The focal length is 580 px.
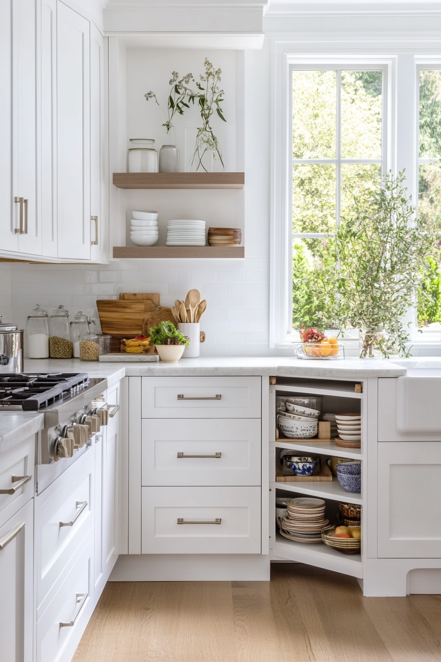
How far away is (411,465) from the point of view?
255 centimetres

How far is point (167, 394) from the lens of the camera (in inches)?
104

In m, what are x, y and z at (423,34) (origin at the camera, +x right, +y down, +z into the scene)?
(1.14, -1.66, 3.25)

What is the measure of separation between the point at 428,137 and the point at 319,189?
0.71 meters

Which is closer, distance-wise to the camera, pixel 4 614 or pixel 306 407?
pixel 4 614

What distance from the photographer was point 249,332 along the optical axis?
332 centimetres

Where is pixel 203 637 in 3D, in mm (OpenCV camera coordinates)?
(-68, 1183, 2242)

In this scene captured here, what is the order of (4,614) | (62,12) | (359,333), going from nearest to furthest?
(4,614) → (62,12) → (359,333)

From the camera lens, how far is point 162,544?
8.68 feet

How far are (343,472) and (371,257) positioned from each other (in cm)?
118

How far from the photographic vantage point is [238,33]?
2924mm

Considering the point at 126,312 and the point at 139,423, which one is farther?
the point at 126,312

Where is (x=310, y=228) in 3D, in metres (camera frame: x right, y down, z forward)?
(0.52, -0.60, 3.39)

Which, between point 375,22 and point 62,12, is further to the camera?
point 375,22

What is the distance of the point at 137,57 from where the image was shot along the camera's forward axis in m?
3.19

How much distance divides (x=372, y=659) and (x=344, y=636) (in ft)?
0.54

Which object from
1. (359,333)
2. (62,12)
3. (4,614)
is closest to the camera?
(4,614)

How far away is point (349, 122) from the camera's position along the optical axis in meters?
3.38

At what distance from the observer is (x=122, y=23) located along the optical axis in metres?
2.94

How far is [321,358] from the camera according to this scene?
9.70ft

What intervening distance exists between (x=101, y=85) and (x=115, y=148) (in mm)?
314

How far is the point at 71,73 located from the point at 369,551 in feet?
8.14

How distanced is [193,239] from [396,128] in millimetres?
1353
